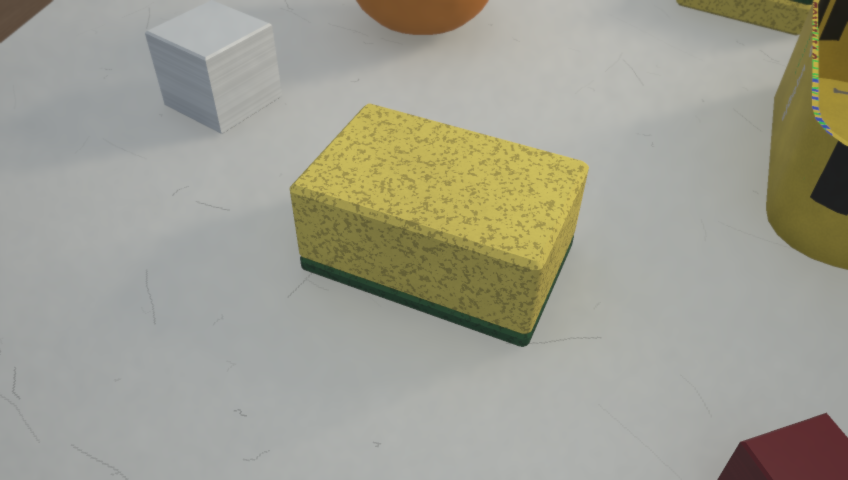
Question: Okay, the sponge near x=440, y=219 versus the spot at pixel x=777, y=163: which one's closer to the camera?
Answer: Should be the sponge near x=440, y=219.

Question: How much farther into the scene does the spot at pixel x=419, y=46 lie than the spot at pixel x=547, y=189?
Answer: Something like 14.7 centimeters.

Question: Can you see whether the spot at pixel x=519, y=251 or the block near x=215, y=65 is farther from the camera?
Answer: The block near x=215, y=65, I'd say.

Question: How far apart, point to point, are the spot at pixel x=777, y=163 and the sponge near x=440, y=219?
Answer: Roughly 15.8 centimeters in a straight line.

Question: What's the camera depth reading for the spot at pixel x=148, y=437?
Answer: Roughly 21.7 centimeters from the viewpoint.

Question: Can you tell how far the spot at pixel x=676, y=106 is from the camera?
Answer: Its depth is about 34.9 centimeters.

Question: Say the depth of the spot at pixel x=679, y=4.
Answer: That's 42.4 centimeters.

Question: How far is the spot at pixel x=679, y=4 from the block near x=215, y=65?
Answer: Just about 27.3 centimeters.

